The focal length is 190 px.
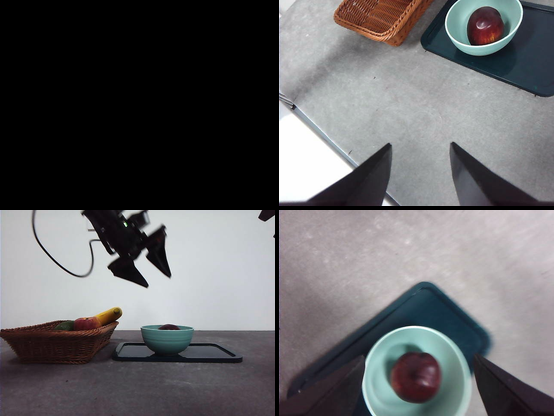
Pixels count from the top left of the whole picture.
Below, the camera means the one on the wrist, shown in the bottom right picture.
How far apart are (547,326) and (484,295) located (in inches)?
5.26

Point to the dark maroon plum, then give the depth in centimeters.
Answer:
(416,376), 22.7 centimeters

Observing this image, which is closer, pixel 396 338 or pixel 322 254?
pixel 396 338

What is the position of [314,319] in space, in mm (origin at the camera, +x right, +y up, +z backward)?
(-152, -9, -284)

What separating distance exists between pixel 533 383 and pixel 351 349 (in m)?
0.286

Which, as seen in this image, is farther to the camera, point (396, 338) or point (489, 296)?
point (489, 296)

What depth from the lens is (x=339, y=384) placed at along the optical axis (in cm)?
9.1

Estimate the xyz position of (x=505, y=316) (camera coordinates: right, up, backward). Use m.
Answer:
(0.158, -0.005, -0.361)

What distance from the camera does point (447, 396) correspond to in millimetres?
252

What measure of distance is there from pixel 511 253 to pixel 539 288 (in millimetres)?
100

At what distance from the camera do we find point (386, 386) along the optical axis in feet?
0.850

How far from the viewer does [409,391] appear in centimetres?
22.8

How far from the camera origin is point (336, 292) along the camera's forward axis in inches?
12.18

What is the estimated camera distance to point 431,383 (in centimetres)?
22.9

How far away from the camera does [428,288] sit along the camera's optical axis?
1.128 ft

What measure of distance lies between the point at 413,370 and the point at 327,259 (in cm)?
24.0

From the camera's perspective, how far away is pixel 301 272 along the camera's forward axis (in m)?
0.311

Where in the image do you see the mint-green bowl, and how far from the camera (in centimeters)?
[455,358], 25.3 centimeters

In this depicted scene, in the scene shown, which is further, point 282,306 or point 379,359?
point 282,306
